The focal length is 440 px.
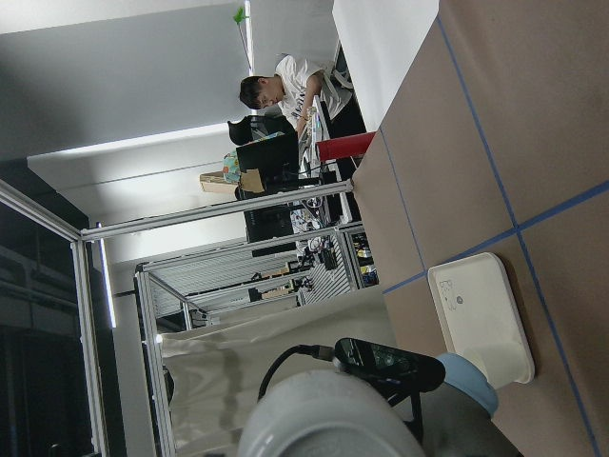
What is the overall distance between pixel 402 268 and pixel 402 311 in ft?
0.51

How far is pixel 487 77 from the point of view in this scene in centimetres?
67.0

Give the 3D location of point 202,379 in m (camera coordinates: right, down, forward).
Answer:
(-0.445, 0.655, 1.893)

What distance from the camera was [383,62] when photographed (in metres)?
1.30

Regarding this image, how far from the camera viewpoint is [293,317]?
6.408ft

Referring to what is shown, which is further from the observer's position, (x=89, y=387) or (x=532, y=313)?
(x=89, y=387)

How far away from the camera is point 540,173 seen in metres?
0.60

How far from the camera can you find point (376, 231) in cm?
138.3

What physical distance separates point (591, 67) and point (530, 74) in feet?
0.33

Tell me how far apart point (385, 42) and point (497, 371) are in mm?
951

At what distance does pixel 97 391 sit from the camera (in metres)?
1.29

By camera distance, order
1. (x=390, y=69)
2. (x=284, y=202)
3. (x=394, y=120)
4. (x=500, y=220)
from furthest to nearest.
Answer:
(x=284, y=202), (x=390, y=69), (x=394, y=120), (x=500, y=220)

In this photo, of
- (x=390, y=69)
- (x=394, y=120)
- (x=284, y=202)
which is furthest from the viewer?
(x=284, y=202)

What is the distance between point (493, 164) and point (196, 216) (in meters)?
1.01

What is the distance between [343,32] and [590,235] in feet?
4.31

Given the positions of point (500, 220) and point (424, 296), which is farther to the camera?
point (424, 296)

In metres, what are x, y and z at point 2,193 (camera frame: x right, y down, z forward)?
(-0.666, -0.073, 0.963)

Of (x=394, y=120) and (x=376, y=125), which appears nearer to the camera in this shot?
(x=394, y=120)

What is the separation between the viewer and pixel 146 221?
1.45 m

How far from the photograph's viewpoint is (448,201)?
0.88 metres

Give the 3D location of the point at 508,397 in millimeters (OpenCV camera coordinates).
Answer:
(369, 310, 800)

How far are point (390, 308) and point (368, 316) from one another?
2.031ft

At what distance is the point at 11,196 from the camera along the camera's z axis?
0.99 m
